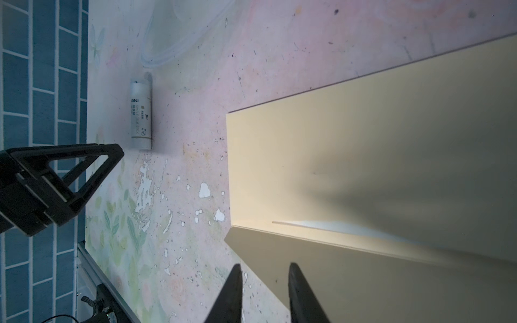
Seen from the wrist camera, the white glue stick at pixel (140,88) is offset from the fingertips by 0.176m left.
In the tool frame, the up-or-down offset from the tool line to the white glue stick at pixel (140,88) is 0.067m up.
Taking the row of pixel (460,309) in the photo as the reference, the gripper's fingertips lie above it.
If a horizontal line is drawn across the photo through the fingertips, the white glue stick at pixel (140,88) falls above it.
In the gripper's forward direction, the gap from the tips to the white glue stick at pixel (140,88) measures 0.229m.
